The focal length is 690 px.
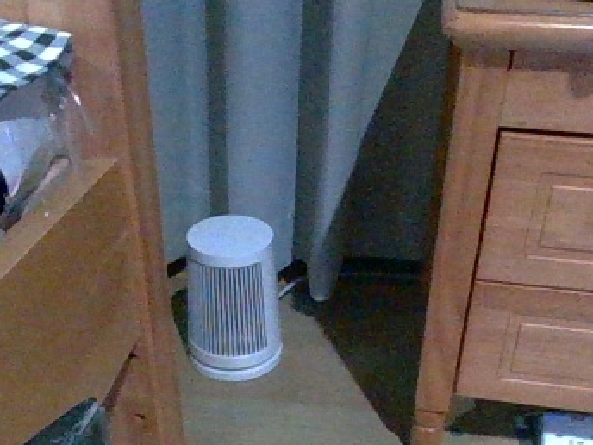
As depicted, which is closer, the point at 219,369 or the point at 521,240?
the point at 521,240

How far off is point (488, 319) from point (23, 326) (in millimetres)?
435

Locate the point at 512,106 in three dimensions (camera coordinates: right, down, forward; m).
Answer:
(0.173, -0.092, 0.554)

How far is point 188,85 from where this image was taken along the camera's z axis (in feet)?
2.876

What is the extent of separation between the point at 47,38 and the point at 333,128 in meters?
0.460

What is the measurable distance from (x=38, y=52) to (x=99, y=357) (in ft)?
0.666

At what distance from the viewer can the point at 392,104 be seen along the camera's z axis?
897mm

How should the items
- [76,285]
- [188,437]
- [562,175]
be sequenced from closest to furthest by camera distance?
[76,285], [562,175], [188,437]

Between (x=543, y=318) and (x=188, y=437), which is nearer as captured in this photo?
(x=543, y=318)

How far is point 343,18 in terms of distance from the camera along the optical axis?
815 mm

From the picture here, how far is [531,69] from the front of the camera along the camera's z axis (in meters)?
0.539

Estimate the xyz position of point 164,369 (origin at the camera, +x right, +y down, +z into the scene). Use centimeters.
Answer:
(-12.2, 13.7, 63.2)

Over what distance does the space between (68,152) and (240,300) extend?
0.439 m

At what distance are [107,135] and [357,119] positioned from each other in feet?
1.430

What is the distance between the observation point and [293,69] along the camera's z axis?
0.865 metres

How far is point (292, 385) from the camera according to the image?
2.885 feet

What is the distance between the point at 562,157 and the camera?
0.566m

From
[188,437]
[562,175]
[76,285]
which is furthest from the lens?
[188,437]

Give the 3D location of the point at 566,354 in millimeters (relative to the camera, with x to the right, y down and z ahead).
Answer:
(262, 128, 651)

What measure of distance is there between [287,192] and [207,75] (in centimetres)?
17.7

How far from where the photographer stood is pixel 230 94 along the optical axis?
863mm

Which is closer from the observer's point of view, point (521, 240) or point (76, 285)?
point (76, 285)

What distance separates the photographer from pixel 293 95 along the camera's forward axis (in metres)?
0.876
